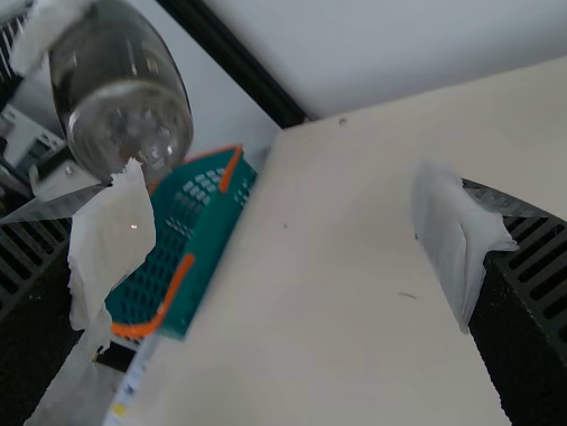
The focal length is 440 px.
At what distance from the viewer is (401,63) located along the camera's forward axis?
65.7 cm

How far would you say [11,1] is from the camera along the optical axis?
2.949 ft

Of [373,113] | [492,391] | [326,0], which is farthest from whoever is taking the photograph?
[373,113]

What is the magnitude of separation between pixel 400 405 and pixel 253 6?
1.935ft

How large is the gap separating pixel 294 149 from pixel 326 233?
227 millimetres

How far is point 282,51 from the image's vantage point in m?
0.736

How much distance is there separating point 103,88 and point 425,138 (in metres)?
0.475

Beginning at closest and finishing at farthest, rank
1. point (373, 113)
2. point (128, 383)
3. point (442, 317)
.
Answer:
point (442, 317), point (373, 113), point (128, 383)

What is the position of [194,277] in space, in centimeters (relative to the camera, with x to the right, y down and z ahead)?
(-14.2, 10.3, 72.3)

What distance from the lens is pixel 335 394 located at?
1.571ft

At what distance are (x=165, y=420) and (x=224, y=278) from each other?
0.711 ft

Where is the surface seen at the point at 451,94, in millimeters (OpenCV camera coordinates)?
(237, -167, 601)

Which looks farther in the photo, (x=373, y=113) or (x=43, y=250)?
(x=373, y=113)

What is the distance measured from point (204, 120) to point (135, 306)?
432 mm

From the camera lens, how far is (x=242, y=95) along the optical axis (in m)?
0.883

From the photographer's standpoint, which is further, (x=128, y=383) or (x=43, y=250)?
(x=128, y=383)

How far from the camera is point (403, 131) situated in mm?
622

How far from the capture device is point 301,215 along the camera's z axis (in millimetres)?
675

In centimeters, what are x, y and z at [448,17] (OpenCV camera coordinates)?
(22.1, -26.1, 56.1)

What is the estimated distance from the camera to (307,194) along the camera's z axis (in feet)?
2.284

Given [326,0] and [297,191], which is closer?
[326,0]

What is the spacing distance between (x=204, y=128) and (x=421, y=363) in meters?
0.780

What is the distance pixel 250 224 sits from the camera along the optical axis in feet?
2.480
